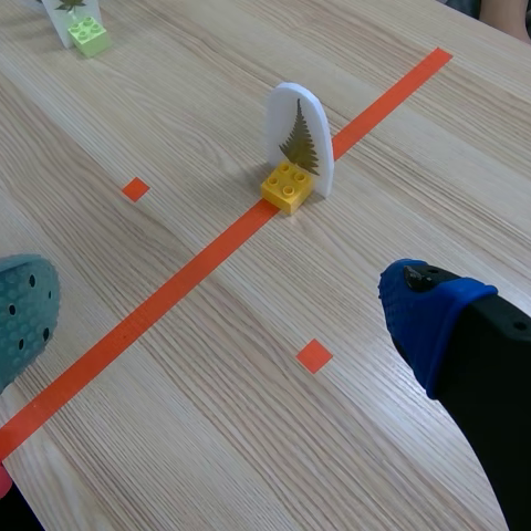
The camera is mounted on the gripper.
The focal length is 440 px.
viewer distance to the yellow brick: 0.360 m
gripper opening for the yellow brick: 0.035 m
